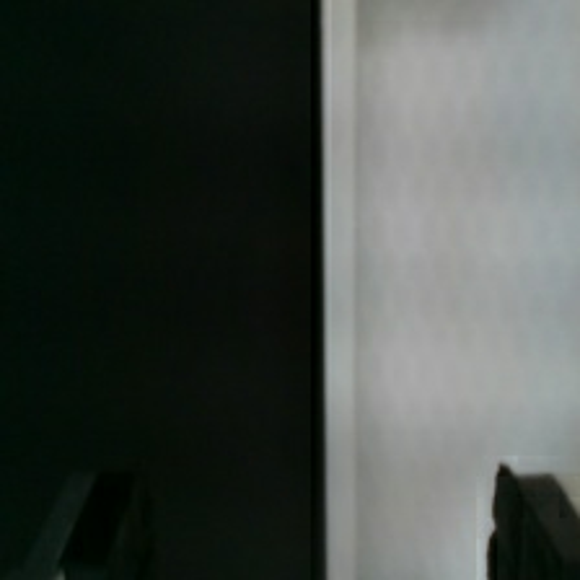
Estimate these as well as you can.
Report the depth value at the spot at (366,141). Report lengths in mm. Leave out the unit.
108

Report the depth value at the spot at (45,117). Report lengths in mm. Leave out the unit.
123

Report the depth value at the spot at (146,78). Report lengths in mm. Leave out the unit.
117

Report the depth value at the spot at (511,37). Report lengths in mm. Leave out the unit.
100

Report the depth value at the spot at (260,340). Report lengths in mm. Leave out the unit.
123

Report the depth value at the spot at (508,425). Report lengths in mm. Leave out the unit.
113

